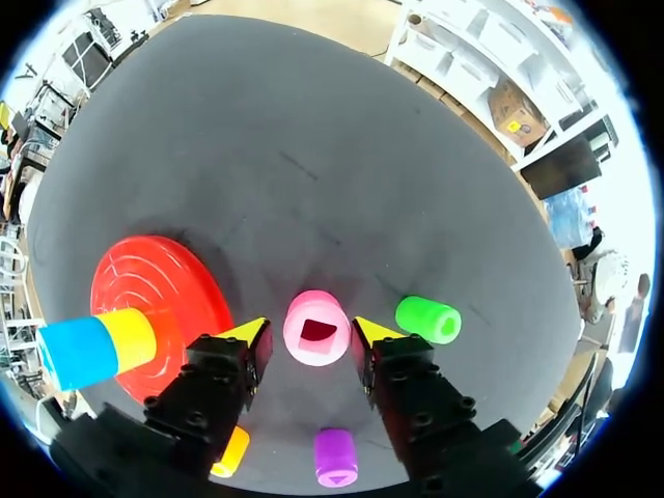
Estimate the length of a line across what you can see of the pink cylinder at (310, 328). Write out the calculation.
Actual size: about 3.4 cm
Opposite edges: (283, 328), (350, 328)
Size in pixels = 350 - 283 = 67 px
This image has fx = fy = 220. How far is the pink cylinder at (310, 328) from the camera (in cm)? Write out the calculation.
Distance from the camera = focal length * actual size / size in pixels = 220 * 3.4 / 67 = 11.2 cm
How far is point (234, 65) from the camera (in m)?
0.184
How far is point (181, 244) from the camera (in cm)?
15.8
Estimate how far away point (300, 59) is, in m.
0.187
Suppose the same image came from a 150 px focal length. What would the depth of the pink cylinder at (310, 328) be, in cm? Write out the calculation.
Distance from the camera = focal length * actual size / size in pixels = 150 * 3.4 / 67 = 7.6 cm
